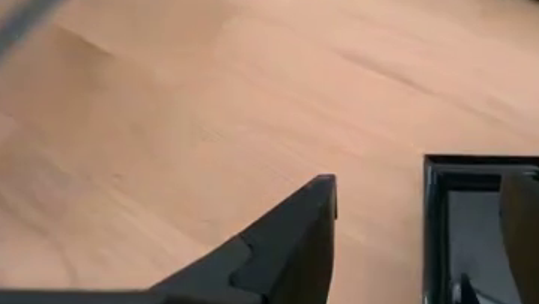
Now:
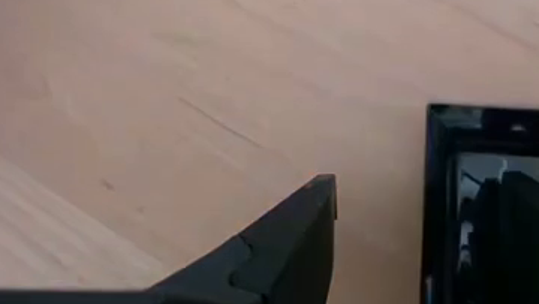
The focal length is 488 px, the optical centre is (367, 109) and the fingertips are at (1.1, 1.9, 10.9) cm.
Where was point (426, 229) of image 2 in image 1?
[425, 244]
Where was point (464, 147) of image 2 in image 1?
[452, 187]
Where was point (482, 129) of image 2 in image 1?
[463, 173]
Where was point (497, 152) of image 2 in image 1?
[475, 190]
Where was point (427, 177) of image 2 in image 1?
[426, 206]
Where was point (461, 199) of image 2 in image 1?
[451, 225]
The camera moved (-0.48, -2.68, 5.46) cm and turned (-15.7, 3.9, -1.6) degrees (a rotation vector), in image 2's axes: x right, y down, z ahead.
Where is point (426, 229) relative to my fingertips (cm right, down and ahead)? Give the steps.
In image 1: (425, 244)
Lens distortion: small
With the camera's turn undone = (425, 244) rotated by (15.7, -3.9, 1.6) degrees = (388, 108)
Disparity in y = 108 - 229 = -121 px
Pixels from centre = 108 - 109 = -1 px
Depth = (focal length · move down - pixels from centre · move ahead) / disparity = (488 · (-2.68) - (-1) · 5.46) / (-121) = (-1307.84 - (-5.46)) / (-121) = -1302.38 / (-121) = 10.8 cm
Right of the camera = (x - centre x) · depth / focal length = (426 - 367) · 10.8 / 488 = 1.3 cm
Down from the camera = (y - centre y) · depth / focal length = (229 - 109) · 10.8 / 488 = 2.7 cm
Offset = (right, down, depth) - fingertips = (1.3, 2.7, 10.8) - (1.1, 1.9, 10.9) = (0.2, 0.8, -0.1) cm
Would closing now pinch that exact spot? yes
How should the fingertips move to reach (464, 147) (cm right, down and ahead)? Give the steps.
In image 1: (452, 187)
Lens distortion: small
With the camera's turn undone = (452, 187) rotated by (15.7, -3.9, 1.6) degrees = (417, 54)
Disparity in y = 54 - 147 = -93 px
Pixels from centre = 54 - 109 = -55 px
Depth = (focal length · move down - pixels from centre · move ahead) / disparity = (488 · (-2.68) - (-55) · 5.46) / (-93) = (-1307.84 - (-300.3)) / (-93) = -1007.54 / (-93) = 10.8 cm
Right of the camera = (x - centre x) · depth / focal length = (464 - 367) · 10.8 / 488 = 2.1 cm
Down from the camera = (y - centre y) · depth / focal length = (147 - 109) · 10.8 / 488 = 0.8 cm
Offset = (right, down, depth) - fingertips = (2.1, 0.8, 10.8) - (1.1, 1.9, 10.9) = (1.0, -1.1, -0.1) cm
Would closing now pinch that exact spot? yes
